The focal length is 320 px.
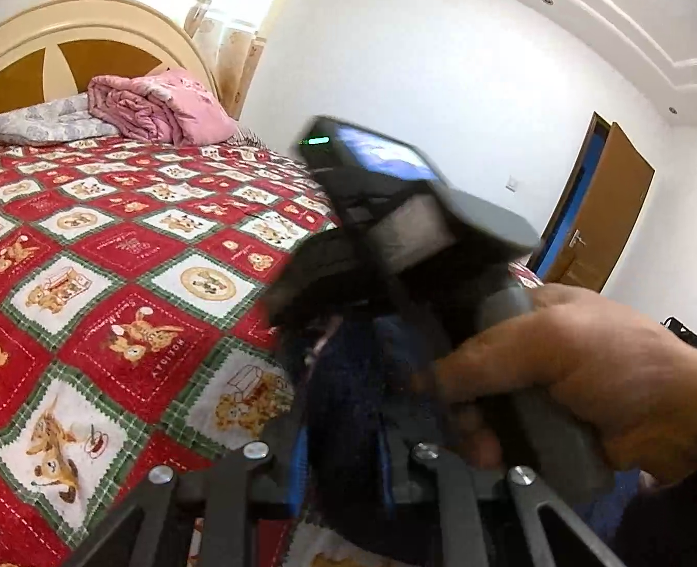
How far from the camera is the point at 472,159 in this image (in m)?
2.092

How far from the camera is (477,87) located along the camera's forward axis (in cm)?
187.1

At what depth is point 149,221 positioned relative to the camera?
0.312 metres

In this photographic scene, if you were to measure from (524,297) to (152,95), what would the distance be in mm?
1109

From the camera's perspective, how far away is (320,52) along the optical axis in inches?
71.43

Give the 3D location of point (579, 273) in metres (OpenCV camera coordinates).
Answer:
(1.817, -0.118, 2.009)

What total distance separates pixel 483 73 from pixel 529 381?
8.365ft

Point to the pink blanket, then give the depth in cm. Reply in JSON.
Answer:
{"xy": [156, 108], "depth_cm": 75.3}

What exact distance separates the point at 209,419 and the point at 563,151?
9.200 ft

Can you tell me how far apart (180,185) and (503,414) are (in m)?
0.576

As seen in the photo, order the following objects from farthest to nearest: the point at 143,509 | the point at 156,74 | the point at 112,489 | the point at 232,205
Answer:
1. the point at 156,74
2. the point at 232,205
3. the point at 112,489
4. the point at 143,509

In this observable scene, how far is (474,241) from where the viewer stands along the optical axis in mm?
91

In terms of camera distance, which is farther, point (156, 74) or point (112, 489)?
point (156, 74)

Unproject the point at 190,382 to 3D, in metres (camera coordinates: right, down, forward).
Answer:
(-0.095, 0.058, 0.166)

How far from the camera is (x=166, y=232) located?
305 millimetres

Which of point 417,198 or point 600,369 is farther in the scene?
point 417,198

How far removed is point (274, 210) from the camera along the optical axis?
1.783 ft

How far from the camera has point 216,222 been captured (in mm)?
384
